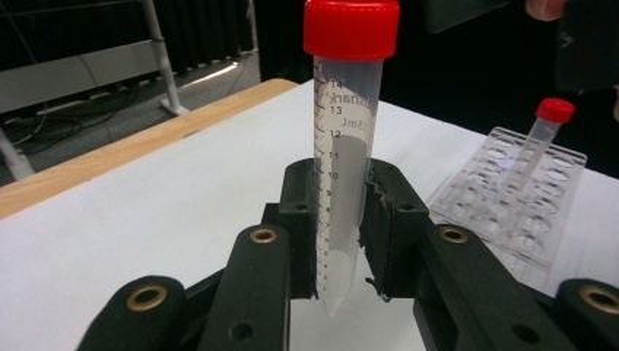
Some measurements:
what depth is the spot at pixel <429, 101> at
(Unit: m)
About 0.875 m
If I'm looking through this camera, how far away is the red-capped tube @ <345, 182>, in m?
About 0.078 m
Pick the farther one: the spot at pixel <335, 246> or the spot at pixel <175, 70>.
The spot at pixel <175, 70>
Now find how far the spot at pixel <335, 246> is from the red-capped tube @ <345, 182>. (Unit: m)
About 0.027 m
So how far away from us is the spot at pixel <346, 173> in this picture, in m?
About 0.077 m
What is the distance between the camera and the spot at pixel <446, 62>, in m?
About 0.800 m
